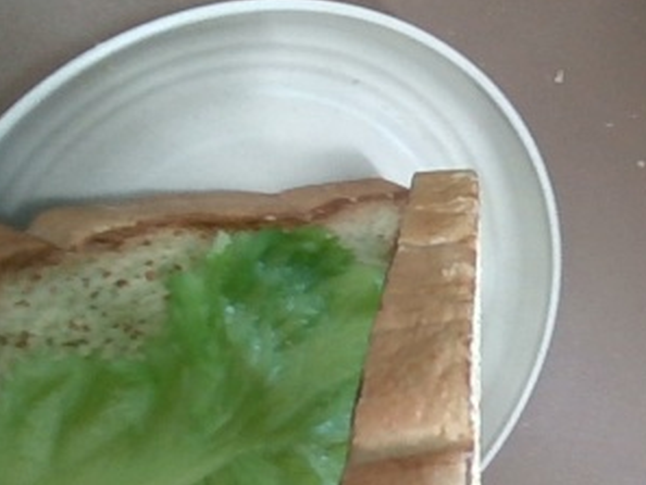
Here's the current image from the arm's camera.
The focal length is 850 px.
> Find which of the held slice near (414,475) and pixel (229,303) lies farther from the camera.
The farther one is pixel (229,303).
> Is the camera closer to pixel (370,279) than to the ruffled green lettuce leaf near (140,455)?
no
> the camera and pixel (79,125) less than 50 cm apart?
yes
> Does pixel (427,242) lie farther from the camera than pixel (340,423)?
no
